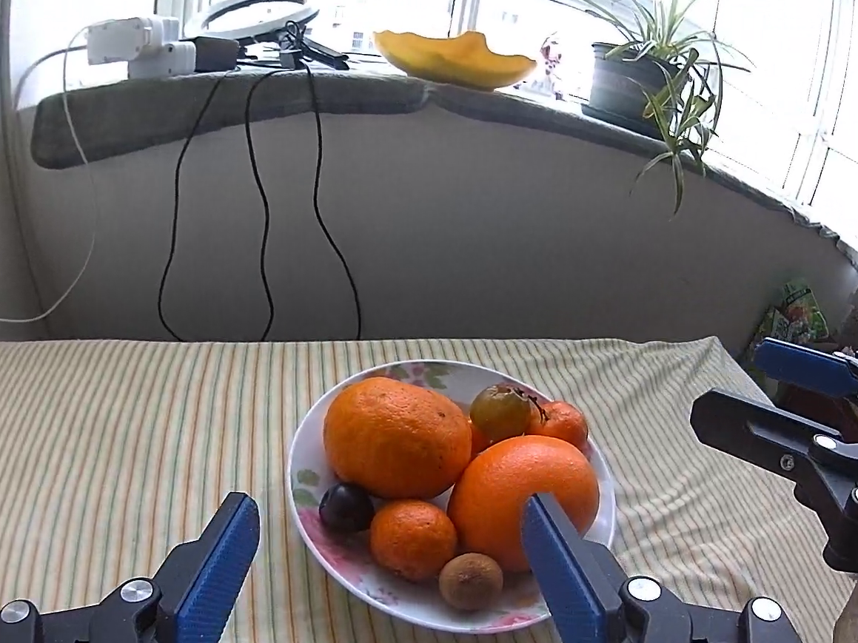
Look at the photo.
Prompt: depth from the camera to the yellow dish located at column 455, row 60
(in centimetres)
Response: 36.9 centimetres

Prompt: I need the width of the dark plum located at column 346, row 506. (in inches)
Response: 1.0 inches

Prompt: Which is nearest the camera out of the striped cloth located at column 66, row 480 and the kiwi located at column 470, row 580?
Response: the kiwi

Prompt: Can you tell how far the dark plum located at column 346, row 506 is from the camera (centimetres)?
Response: 19.6 centimetres

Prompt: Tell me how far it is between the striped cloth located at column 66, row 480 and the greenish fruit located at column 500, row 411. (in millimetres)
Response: 262 millimetres

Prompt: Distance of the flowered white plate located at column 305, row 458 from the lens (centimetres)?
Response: 23.0 centimetres

